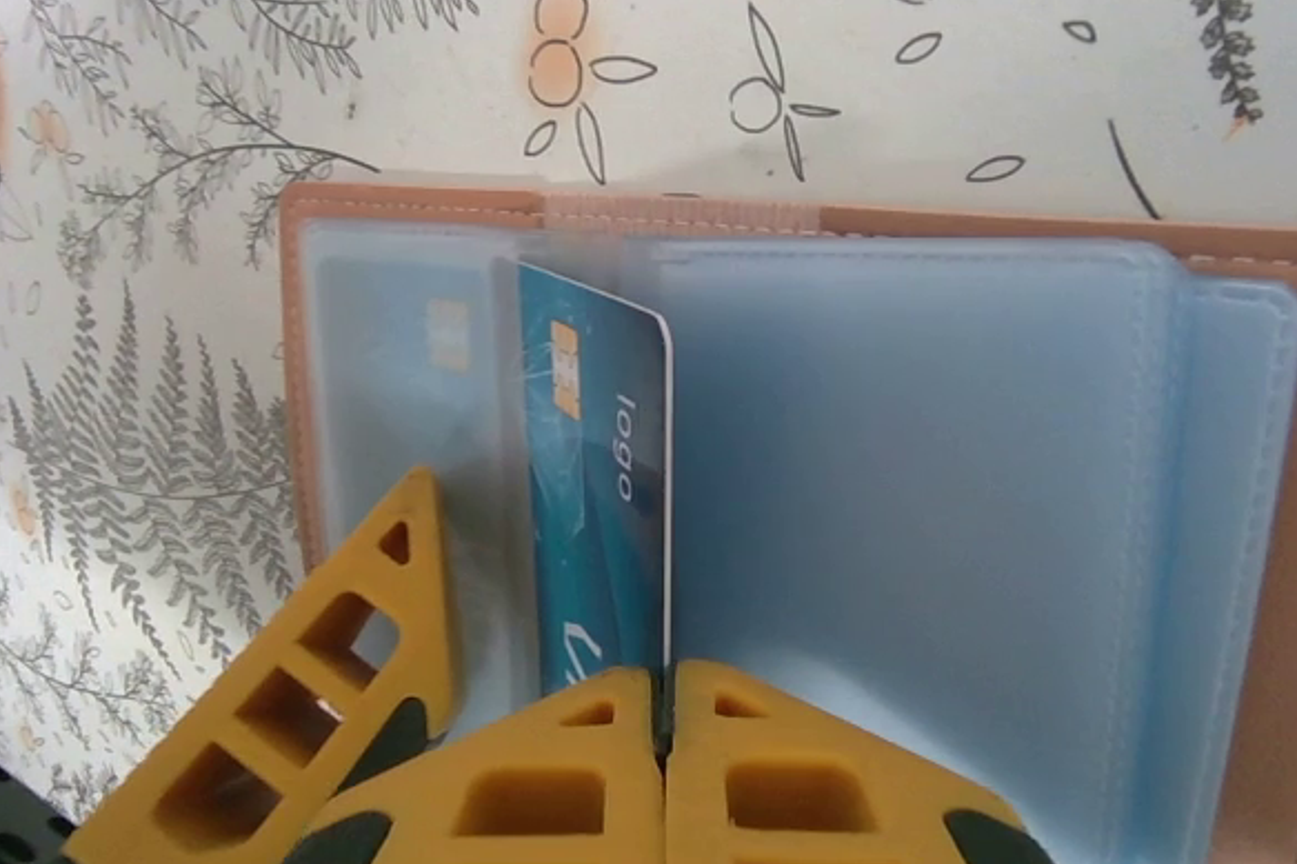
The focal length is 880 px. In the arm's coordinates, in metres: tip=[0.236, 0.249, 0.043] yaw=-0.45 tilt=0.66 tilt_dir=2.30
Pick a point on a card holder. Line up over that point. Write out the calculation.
Card holder: at (925, 529)
Going straight down, the gripper lands at: (769, 627)
Error right in the picture: about 0.020 m
Error up in the picture: about 0.018 m
Picture right, in the arm's axes = (cos(yaw), sin(yaw)) = (cos(-0.45), sin(-0.45)) = (0.900, -0.435)
Picture up, in the arm's axes = (-sin(yaw), cos(yaw)) = (0.435, 0.900)
Move = error right * picture right + error up * picture up = 0.020 * (0.900, -0.435) + 0.018 * (0.435, 0.900) = (0.026, 0.007) m
New position = tip + move = (0.236, 0.249) + (0.026, 0.007) = (0.262, 0.256) m
Distance to move = sqrt(0.026^2 + 0.007^2) = 0.027 m
Lined up before the move (within 0.02 m)? 0.027 >= 0.02, so no
